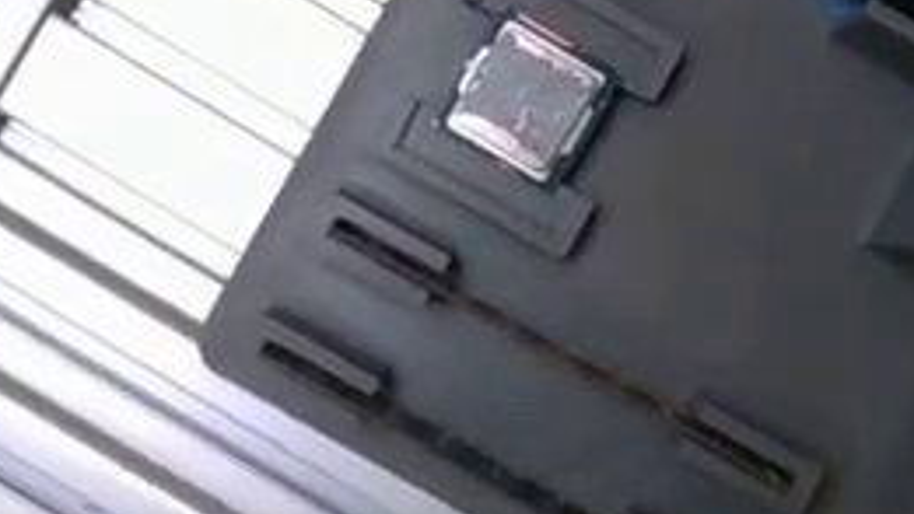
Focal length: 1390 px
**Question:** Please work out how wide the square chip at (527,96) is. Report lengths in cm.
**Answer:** 3.6

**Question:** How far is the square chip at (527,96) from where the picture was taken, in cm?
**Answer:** 35.8

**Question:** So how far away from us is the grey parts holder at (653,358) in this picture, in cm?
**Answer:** 37.0

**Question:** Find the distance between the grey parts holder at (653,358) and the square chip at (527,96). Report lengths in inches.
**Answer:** 3.1

